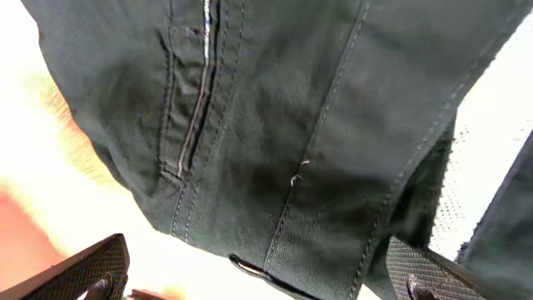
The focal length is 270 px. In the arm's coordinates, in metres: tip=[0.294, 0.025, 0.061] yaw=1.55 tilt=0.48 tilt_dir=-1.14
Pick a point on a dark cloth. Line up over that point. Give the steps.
Dark cloth: at (275, 207)
Spot straight below the gripper: (293, 193)
Offset right in the image: about -0.007 m
Offset up in the image: about -0.008 m
Image right, in the arm's axes = (cos(yaw), sin(yaw)) = (cos(1.55), sin(1.55)) = (0.021, 1.000)
Image up, in the arm's axes = (-sin(yaw), cos(yaw)) = (-1.000, 0.021)
Move = offset right * image right + offset up * image up = -0.007 * (0.021, 1.000) + (-0.008) * (-1.000, 0.021) = (0.008, -0.007) m
New position = tip + move = (0.294, 0.025) + (0.008, -0.007) = (0.302, 0.018) m
Length of the move = sqrt(0.008^2 + (-0.007)^2) = 0.011 m
Lined up to begin with (within 0.02 m)? 0.011 < 0.02, so yes
